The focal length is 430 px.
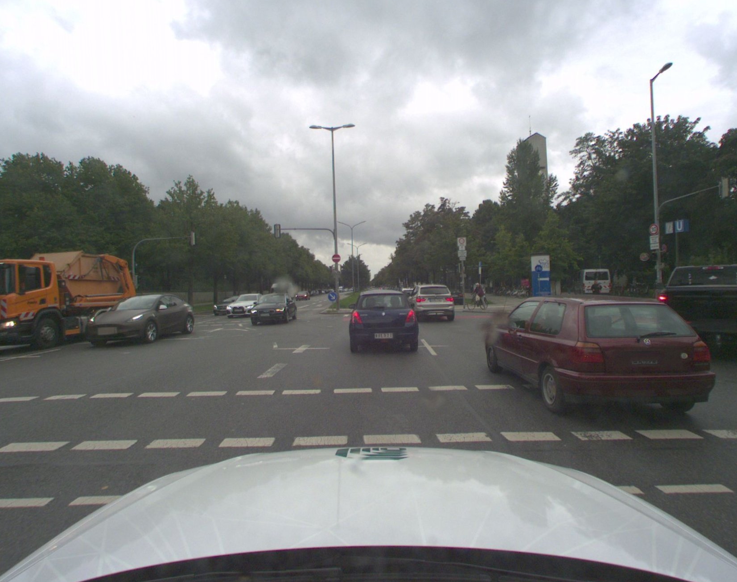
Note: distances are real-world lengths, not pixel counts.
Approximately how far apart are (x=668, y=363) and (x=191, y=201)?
1731 inches

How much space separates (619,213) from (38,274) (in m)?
45.4

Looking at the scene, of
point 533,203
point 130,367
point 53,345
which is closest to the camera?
point 130,367

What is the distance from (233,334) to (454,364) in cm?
968

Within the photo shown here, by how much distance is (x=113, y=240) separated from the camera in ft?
126

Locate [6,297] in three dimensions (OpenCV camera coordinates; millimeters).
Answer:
(-10930, 196, 12978)

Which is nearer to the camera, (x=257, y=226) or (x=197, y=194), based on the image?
(x=197, y=194)

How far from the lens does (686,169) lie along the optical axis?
34002 millimetres

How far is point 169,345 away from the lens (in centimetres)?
1338

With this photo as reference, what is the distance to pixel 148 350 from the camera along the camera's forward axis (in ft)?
39.2

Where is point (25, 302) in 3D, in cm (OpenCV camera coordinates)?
(-1053, 35, 1316)

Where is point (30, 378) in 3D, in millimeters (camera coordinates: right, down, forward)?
(-6576, 1673, 8387)

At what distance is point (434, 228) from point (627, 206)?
65.8ft

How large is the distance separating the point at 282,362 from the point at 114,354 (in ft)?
17.4

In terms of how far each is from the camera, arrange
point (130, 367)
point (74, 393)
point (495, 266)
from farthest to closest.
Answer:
point (495, 266) > point (130, 367) > point (74, 393)

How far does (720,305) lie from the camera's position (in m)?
8.46

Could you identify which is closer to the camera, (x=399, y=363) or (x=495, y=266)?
(x=399, y=363)

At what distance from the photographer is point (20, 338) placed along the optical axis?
13.0 m

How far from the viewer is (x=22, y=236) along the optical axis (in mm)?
34361

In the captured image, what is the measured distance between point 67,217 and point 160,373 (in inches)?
1396

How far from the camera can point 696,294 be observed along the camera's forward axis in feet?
28.7

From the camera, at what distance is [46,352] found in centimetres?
1305

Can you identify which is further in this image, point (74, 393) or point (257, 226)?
point (257, 226)
